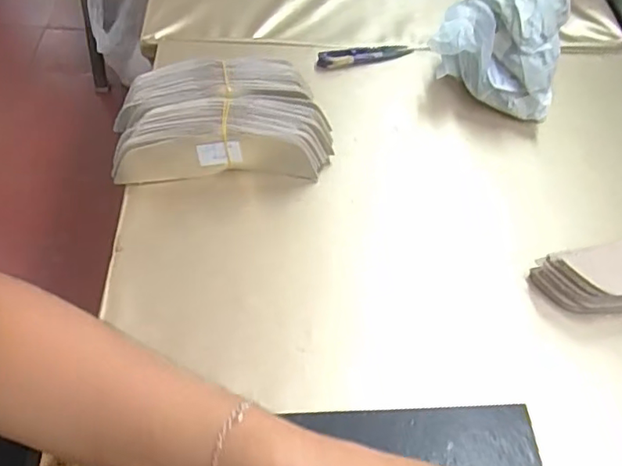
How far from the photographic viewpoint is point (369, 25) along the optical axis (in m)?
0.633

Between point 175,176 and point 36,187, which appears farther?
point 36,187

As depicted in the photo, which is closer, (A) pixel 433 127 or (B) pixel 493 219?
(B) pixel 493 219

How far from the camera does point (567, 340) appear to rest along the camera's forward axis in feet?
1.390

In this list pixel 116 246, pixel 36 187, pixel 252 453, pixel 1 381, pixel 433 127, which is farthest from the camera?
pixel 36 187

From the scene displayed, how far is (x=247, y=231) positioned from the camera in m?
0.466

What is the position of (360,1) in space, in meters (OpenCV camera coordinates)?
(0.057, -0.269, 0.666)

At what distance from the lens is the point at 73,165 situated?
1.613m

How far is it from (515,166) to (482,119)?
0.195 feet

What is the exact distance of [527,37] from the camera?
19.86 inches

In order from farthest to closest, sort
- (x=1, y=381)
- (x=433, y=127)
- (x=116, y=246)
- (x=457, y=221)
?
(x=433, y=127)
(x=457, y=221)
(x=116, y=246)
(x=1, y=381)

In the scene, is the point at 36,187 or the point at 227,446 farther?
the point at 36,187

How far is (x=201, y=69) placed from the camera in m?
0.490

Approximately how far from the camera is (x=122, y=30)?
2.966 ft

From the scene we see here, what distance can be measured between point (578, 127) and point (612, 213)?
9.7 cm

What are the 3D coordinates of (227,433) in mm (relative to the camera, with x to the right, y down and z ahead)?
(-36, 86, 246)

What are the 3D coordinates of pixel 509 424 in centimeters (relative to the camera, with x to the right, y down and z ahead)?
(12.6, 12.2, 36.4)

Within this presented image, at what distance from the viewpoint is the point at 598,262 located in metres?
0.423

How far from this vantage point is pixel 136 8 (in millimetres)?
870

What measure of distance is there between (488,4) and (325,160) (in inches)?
8.32

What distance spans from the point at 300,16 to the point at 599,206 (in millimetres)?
365

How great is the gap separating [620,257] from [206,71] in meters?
0.361

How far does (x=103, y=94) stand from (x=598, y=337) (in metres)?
1.515
